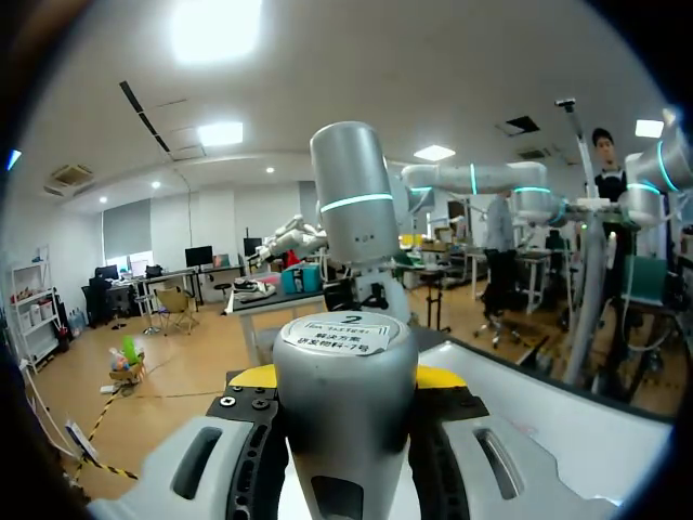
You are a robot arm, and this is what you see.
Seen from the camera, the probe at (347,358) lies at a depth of 0.061 metres.
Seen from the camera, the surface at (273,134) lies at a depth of 2.720 metres.
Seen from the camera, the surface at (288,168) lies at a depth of 4.026 metres.
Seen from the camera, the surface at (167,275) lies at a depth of 3.421 metres.
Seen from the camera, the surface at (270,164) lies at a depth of 3.599 metres.
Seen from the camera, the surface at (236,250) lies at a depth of 4.401 metres.
